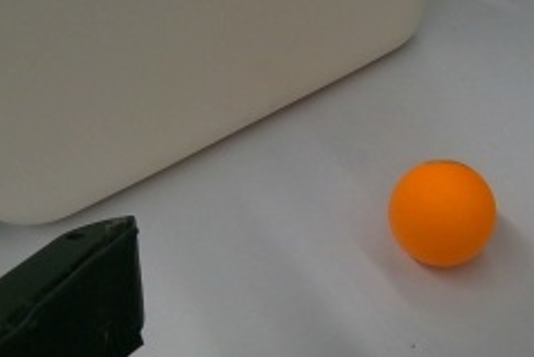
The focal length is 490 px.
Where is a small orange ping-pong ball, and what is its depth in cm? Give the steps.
Position in the image: (443, 212)
Opposite edges: (442, 160), (442, 266)
Size in the image = 266 - 160 = 106 px
Real size ~ 3.9 cm
Depth = focal length * real size / size in the image = 490 * 3.9 / 106 = 18.0 cm
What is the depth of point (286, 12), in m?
0.204
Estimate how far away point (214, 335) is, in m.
0.184
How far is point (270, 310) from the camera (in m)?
0.189
